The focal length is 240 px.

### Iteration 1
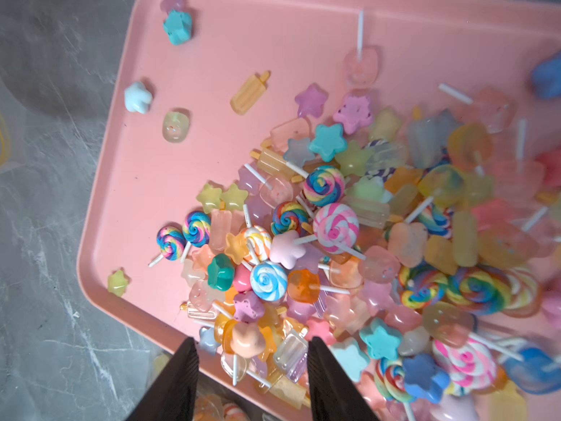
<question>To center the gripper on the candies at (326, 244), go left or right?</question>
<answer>right</answer>
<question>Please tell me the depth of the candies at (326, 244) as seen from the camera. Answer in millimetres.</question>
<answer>143 millimetres</answer>

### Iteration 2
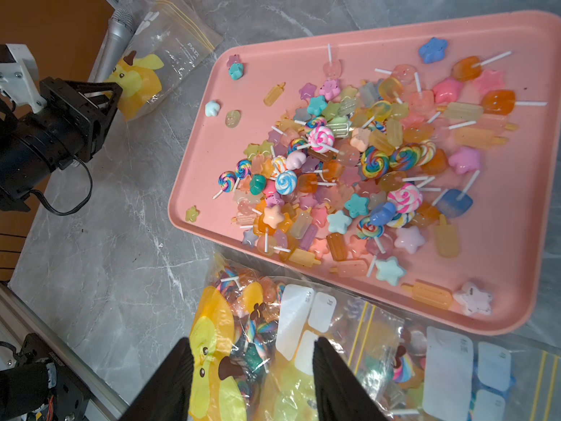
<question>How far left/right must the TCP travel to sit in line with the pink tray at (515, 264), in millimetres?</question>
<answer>205 millimetres right</answer>
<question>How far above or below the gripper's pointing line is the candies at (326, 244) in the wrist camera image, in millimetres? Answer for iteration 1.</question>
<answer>8 millimetres up</answer>
